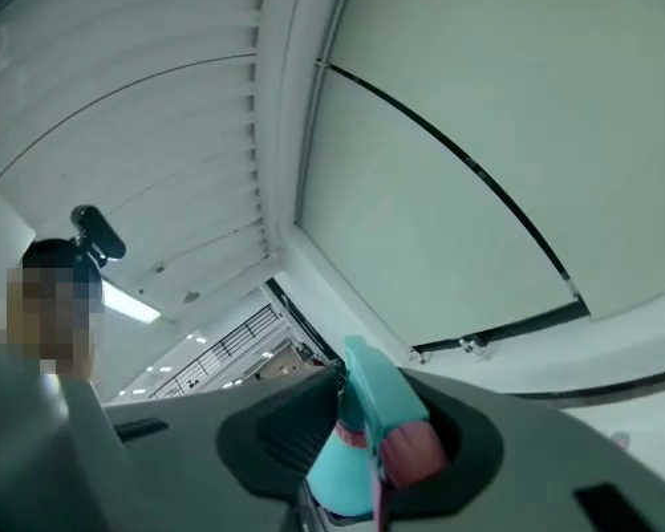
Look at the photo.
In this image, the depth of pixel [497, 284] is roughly 91.0 cm.
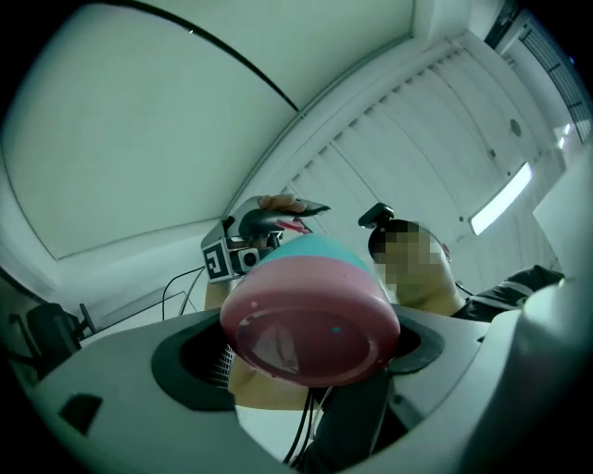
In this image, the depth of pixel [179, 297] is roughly 148.1 cm.
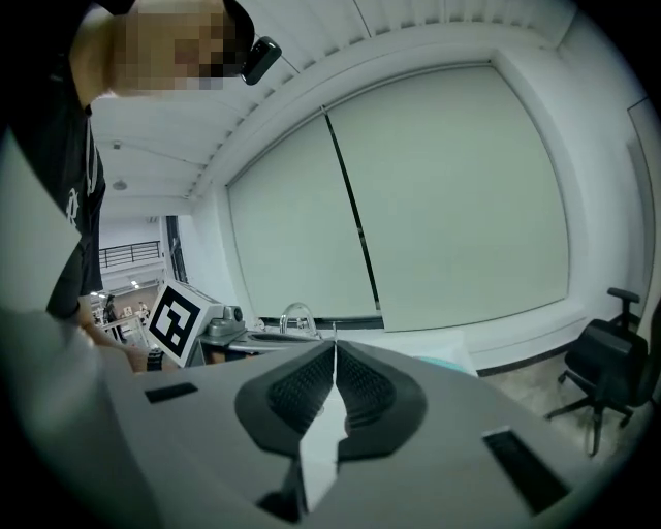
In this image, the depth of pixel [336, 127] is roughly 111.6 cm.
